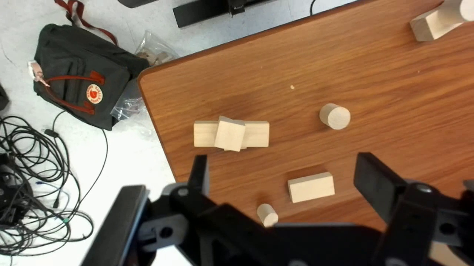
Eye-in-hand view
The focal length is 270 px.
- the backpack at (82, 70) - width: 29cm
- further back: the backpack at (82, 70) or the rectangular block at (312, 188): the backpack
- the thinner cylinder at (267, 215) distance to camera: 39cm
